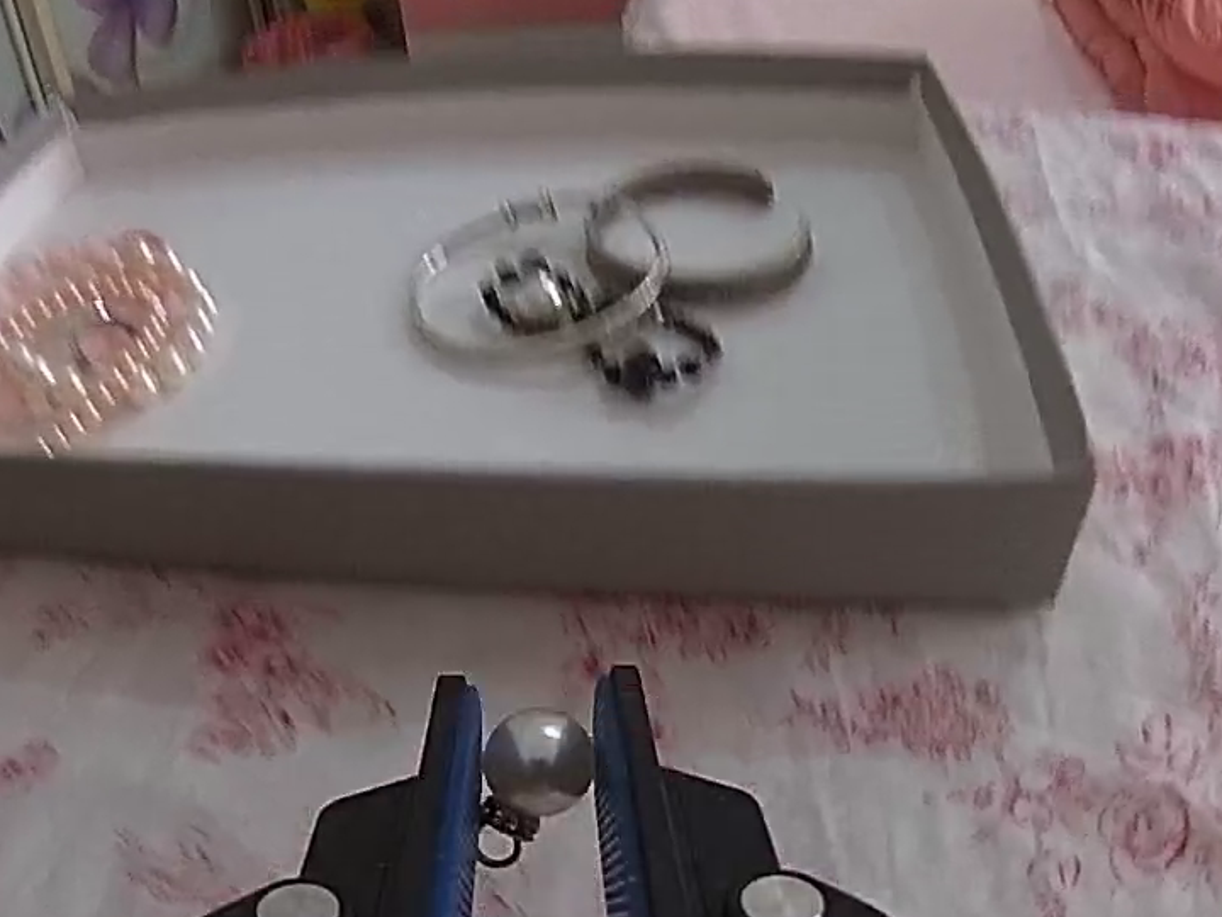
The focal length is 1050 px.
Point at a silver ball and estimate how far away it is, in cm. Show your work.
Location: (535, 761)
Opposite edges: (538, 710), (538, 819)
Apparent size = 819 − 710 = 109 px
Real size ≈ 1.3 cm
Depth = focal length × real size / apparent size = 1050 × 1.3 / 109 = 12.5 cm
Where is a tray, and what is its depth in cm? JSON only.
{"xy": [883, 438], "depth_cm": 22.6}
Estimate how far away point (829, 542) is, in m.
0.180
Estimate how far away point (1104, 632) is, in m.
0.180
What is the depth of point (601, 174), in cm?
33.0
